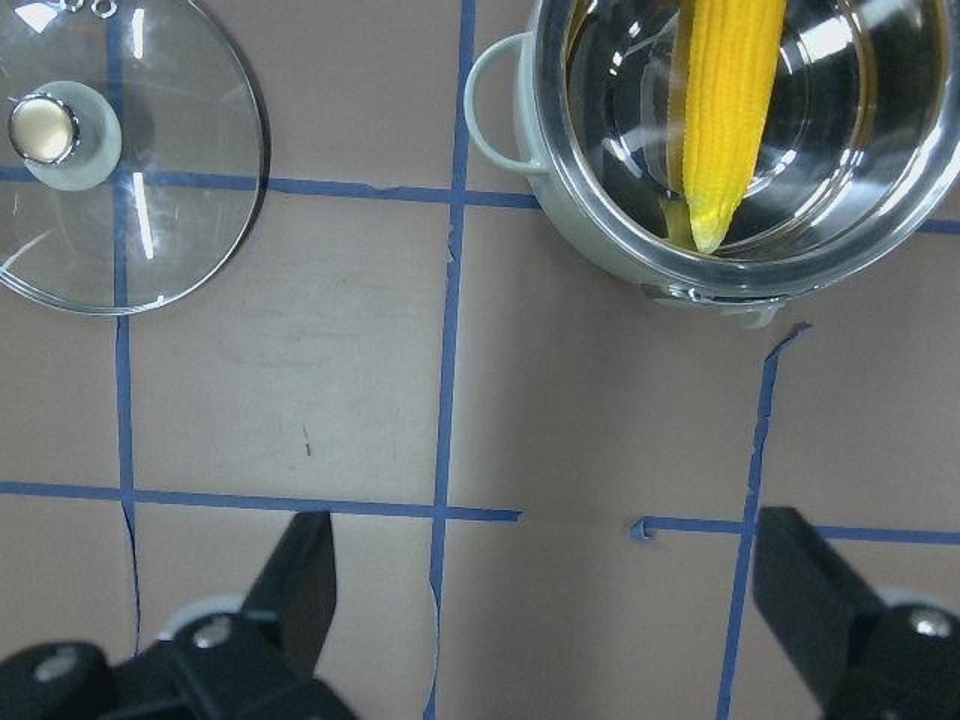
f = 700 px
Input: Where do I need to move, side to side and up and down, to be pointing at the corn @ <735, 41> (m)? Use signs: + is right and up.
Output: (+0.124, +0.167)
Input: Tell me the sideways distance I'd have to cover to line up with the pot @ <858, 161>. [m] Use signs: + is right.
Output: +0.208
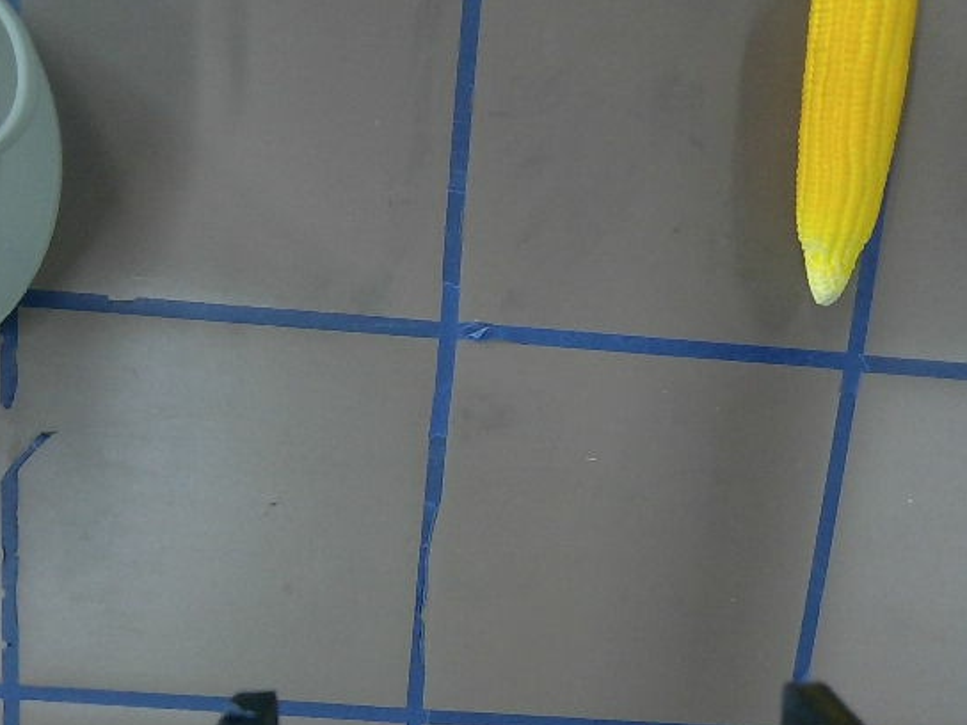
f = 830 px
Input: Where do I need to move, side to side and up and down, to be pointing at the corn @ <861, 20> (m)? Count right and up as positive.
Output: (+0.181, +0.223)
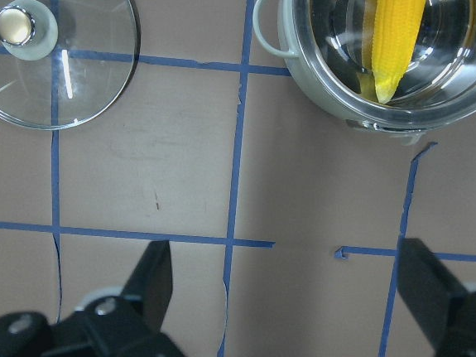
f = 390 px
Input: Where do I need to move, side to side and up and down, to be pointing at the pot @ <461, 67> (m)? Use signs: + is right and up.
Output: (+0.212, +0.080)
